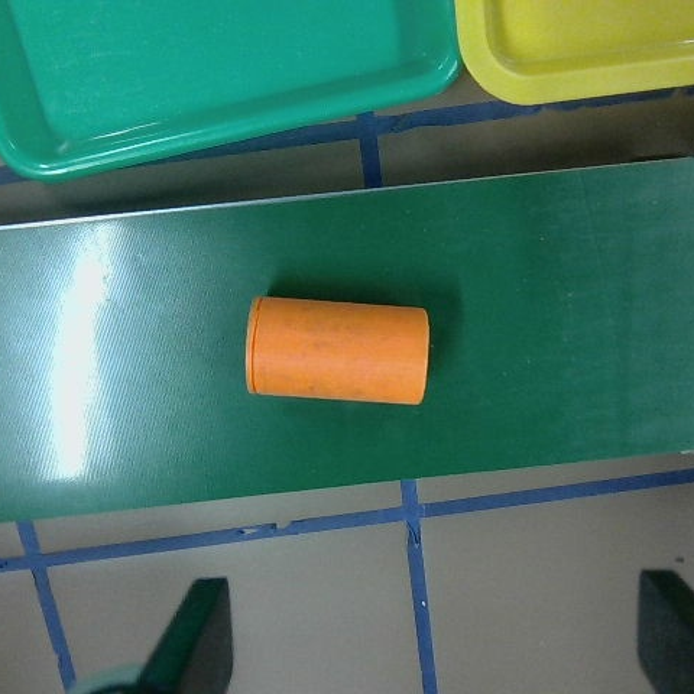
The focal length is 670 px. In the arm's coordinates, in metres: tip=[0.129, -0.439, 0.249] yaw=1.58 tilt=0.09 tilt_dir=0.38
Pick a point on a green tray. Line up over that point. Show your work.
Green tray: at (90, 86)
Spot straight below the gripper: (395, 406)
Offset right in the image ≈ -0.157 m
Offset up in the image ≈ 0.161 m
Image right, in the arm's axes = (cos(yaw), sin(yaw)) = (cos(1.58), sin(1.58)) = (-0.009, 1.000)
Image up, in the arm's axes = (-sin(yaw), cos(yaw)) = (-1.000, -0.009)
Move = offset right · image right + offset up · image up = -0.157 · (-0.009, 1.000) + 0.161 · (-1.000, -0.009) = (-0.160, -0.158) m
Goal = tip + move = (0.129, -0.439) + (-0.160, -0.158) = (-0.031, -0.597) m
Length of the move = √((-0.160)² + (-0.158)²) = 0.225 m
Already lined up (within 0.02 m)? 0.225 ≥ 0.02, so no
